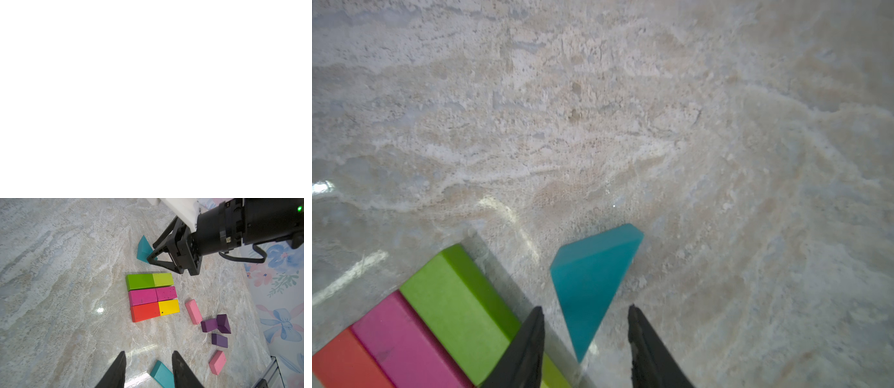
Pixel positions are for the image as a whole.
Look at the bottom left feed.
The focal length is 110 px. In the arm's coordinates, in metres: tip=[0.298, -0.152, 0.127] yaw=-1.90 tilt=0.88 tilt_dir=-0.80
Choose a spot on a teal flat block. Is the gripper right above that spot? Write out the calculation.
Teal flat block: at (161, 374)
Going straight down, the gripper lands at: (118, 341)
Error right in the image ≈ 0.085 m
Error up in the image ≈ -0.059 m
Image right, in the arm's axes = (cos(yaw), sin(yaw)) = (cos(-1.90), sin(-1.90)) = (-0.323, -0.946)
Image up, in the arm's axes = (-sin(yaw), cos(yaw)) = (0.946, -0.323)
Move = error right × image right + error up × image up = 0.085 × (-0.323, -0.946) + (-0.059) × (0.946, -0.323) = (-0.083, -0.061) m
Target = tip + move = (0.298, -0.152) + (-0.083, -0.061) = (0.215, -0.213) m
Distance to move = √((-0.083)² + (-0.061)²) = 0.103 m
Lined up (within 0.02 m)? 0.103 ≥ 0.02, so no
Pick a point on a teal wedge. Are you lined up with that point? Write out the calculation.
Teal wedge: at (143, 249)
Going straight down, the gripper lands at: (118, 341)
Error right in the image ≈ 0.033 m
Error up in the image ≈ 0.176 m
Image right, in the arm's axes = (cos(yaw), sin(yaw)) = (cos(-1.90), sin(-1.90)) = (-0.323, -0.946)
Image up, in the arm's axes = (-sin(yaw), cos(yaw)) = (0.946, -0.323)
Move = error right × image right + error up × image up = 0.033 × (-0.323, -0.946) + 0.176 × (0.946, -0.323) = (0.156, -0.088) m
Target = tip + move = (0.298, -0.152) + (0.156, -0.088) = (0.454, -0.240) m
Distance to move = √(0.156² + (-0.088)²) = 0.179 m
Lined up (within 0.02 m)? 0.179 ≥ 0.02, so no
